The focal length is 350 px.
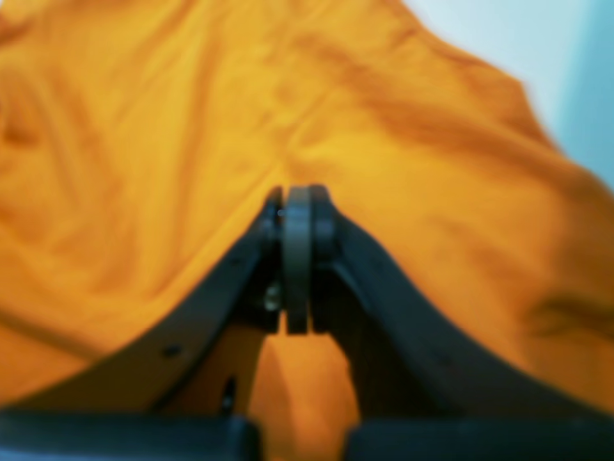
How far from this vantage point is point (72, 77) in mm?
197

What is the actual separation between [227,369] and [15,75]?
0.728ft

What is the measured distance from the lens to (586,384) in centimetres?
15.6

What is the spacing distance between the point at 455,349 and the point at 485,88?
0.181 m

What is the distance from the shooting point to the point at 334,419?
15.1 cm

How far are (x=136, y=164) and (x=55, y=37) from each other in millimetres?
100

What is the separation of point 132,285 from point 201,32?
146 millimetres

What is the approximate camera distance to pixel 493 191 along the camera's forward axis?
17.9 centimetres

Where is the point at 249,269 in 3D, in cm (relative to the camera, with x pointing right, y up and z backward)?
(-1.3, -0.9, -8.1)

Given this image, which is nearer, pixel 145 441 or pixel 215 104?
pixel 145 441

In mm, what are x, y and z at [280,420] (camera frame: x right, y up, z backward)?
(-12, -82, -151)

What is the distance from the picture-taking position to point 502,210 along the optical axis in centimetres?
17.5

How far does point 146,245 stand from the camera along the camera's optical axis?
0.553 feet

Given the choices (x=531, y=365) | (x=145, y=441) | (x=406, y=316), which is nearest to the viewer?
(x=145, y=441)

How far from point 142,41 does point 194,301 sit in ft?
0.631

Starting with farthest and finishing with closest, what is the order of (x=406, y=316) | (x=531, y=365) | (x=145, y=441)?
(x=531, y=365) > (x=406, y=316) > (x=145, y=441)

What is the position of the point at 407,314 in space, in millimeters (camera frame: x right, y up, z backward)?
(19, -16, -67)

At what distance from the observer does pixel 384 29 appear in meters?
0.201

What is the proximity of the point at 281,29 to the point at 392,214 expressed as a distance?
126mm

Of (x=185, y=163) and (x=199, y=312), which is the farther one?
(x=185, y=163)

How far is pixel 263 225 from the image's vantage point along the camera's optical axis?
9.6 cm

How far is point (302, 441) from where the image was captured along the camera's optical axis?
0.149 meters

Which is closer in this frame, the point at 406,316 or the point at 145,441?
the point at 145,441
